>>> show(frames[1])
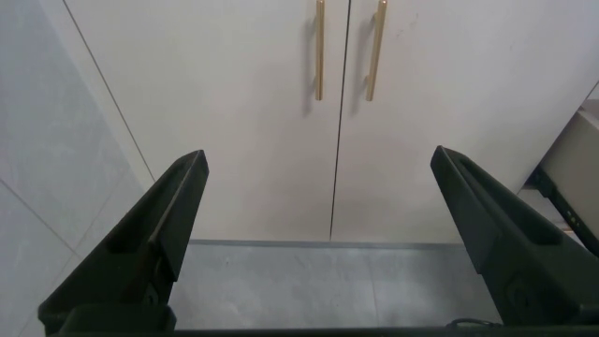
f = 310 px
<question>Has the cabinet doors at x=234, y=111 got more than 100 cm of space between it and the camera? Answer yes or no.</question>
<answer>No.</answer>
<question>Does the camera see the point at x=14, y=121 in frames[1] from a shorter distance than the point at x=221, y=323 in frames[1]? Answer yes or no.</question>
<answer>Yes.</answer>
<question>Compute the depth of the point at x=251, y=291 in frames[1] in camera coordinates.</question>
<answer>Roughly 76.1 cm.</answer>
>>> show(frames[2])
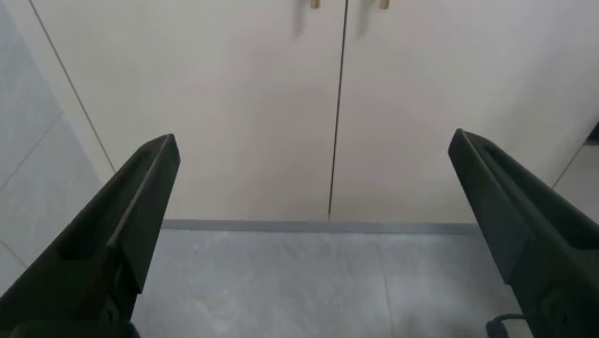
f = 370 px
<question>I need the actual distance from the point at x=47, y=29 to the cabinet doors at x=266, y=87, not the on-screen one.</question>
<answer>Roughly 26.4 cm.</answer>
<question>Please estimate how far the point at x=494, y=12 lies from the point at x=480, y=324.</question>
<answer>Roughly 53.3 cm.</answer>
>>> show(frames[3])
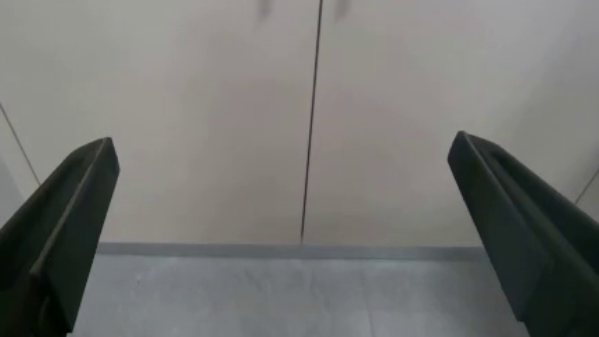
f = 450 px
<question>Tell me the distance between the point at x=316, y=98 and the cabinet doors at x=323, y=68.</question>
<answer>Roughly 3.6 cm.</answer>
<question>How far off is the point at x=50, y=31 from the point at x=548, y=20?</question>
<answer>Roughly 48.4 cm.</answer>
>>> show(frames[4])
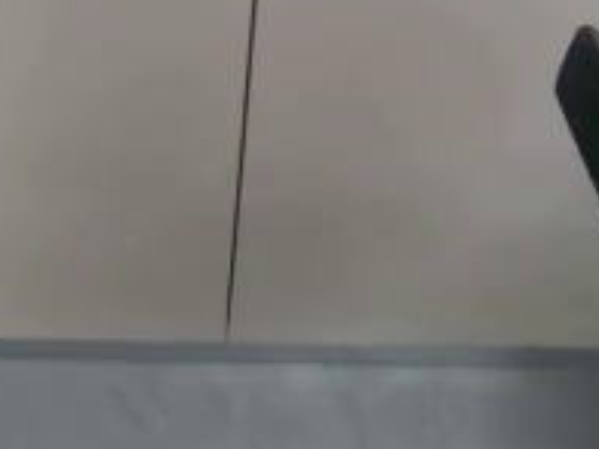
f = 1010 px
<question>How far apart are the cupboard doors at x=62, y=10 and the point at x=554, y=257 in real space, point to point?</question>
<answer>Roughly 37.7 cm.</answer>
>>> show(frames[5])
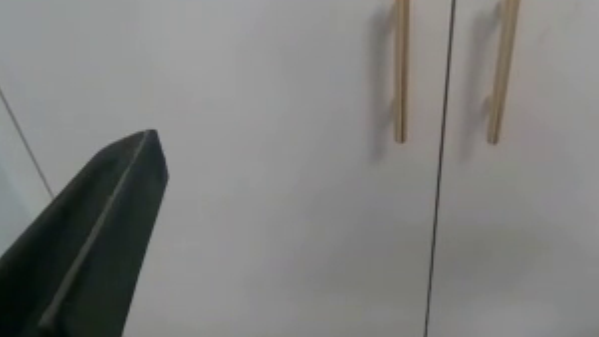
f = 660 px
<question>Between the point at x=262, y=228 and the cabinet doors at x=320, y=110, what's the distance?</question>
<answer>Roughly 15.5 cm.</answer>
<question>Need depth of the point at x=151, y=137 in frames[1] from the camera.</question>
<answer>Roughly 51.9 cm.</answer>
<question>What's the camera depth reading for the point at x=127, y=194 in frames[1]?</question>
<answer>Roughly 60.0 cm.</answer>
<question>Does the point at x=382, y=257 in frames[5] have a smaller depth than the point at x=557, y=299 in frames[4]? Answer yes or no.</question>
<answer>Yes.</answer>
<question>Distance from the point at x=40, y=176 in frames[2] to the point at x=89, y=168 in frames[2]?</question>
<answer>Roughly 10.4 cm.</answer>
